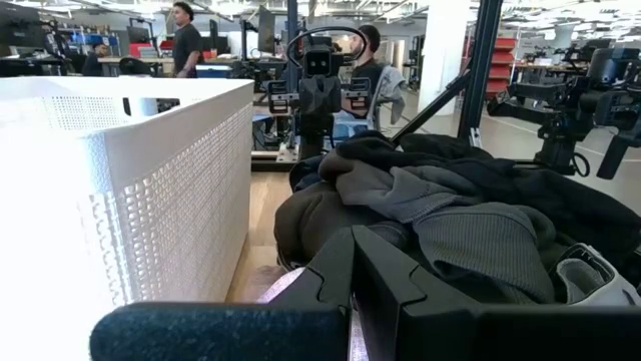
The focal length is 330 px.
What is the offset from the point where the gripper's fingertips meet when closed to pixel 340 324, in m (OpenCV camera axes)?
(-0.008, -0.004, -0.075)

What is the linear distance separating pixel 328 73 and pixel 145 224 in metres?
0.474

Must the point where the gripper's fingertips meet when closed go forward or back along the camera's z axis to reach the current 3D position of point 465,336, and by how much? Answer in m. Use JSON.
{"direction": "back", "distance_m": 0.070}

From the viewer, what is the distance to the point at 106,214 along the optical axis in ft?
0.488

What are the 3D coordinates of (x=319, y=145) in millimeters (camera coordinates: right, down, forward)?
(-6, -86, 745)

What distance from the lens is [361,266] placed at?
86 millimetres

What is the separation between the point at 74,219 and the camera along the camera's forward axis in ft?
0.481

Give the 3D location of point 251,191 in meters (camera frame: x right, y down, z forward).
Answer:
(-0.143, 0.016, 0.659)

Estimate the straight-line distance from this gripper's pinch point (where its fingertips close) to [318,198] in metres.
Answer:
0.229

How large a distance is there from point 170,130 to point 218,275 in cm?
18.6

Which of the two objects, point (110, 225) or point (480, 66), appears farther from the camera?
point (480, 66)

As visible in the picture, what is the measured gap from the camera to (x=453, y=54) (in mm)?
3400

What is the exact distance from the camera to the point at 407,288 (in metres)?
0.063

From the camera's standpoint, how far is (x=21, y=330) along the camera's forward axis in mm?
173

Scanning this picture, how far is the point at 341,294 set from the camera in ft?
0.199

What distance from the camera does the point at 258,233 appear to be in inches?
19.64

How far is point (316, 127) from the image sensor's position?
717mm

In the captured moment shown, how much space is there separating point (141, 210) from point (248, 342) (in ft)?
0.504

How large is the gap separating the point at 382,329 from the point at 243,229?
39.8cm

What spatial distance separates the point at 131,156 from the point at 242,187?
277 mm

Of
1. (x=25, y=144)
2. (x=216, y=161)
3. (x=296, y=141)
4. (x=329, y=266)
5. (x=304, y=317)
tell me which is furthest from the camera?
(x=296, y=141)

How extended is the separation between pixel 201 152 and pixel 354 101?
40.9 cm

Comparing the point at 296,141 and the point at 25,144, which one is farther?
the point at 296,141

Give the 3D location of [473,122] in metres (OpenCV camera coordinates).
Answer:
(0.357, -0.143, 0.765)

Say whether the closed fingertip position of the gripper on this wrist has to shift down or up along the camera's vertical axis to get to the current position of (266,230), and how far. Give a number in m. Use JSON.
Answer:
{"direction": "down", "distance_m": 0.054}

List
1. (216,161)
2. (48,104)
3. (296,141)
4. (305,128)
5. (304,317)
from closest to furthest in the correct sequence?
(304,317) < (216,161) < (48,104) < (305,128) < (296,141)

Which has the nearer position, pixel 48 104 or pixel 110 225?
pixel 110 225
